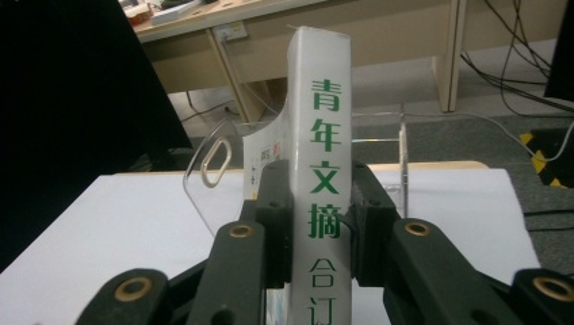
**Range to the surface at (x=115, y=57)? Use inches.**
54

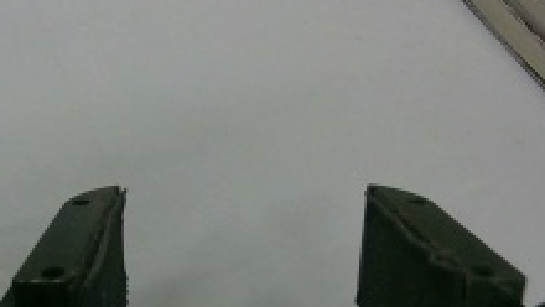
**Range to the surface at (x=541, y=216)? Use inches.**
6

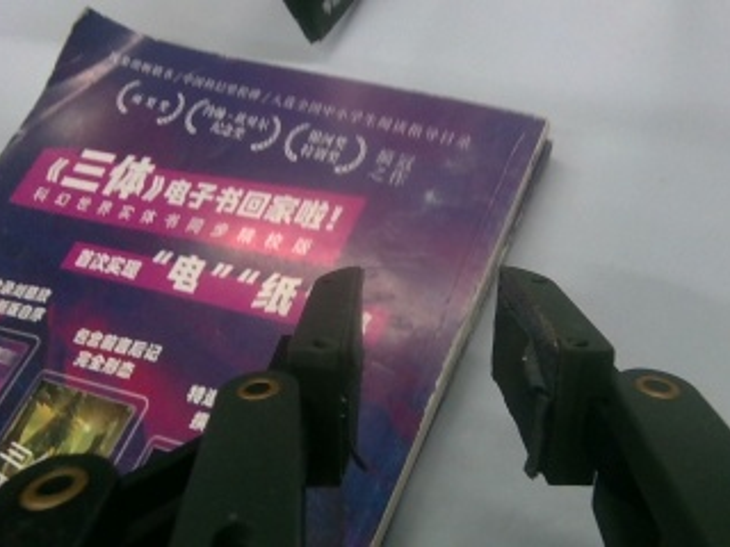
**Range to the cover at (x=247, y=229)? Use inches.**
6

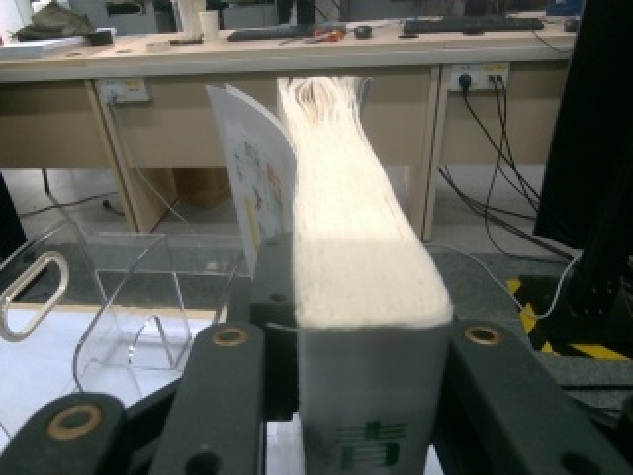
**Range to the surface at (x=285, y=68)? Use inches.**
54

